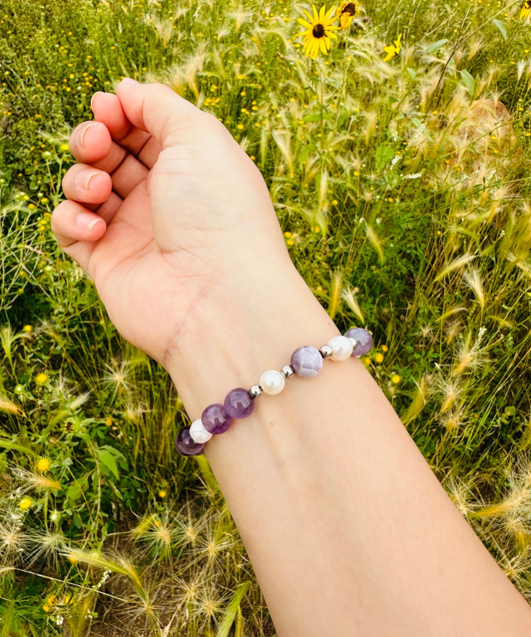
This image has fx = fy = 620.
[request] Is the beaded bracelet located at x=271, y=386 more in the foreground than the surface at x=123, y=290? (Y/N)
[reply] Y
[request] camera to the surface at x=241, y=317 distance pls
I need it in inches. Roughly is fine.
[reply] 8 in
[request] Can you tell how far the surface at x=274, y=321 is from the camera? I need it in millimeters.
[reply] 201 mm
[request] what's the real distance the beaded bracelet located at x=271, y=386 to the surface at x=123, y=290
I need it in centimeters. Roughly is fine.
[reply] 8 cm
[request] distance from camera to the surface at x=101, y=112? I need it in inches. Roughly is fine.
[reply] 9 in
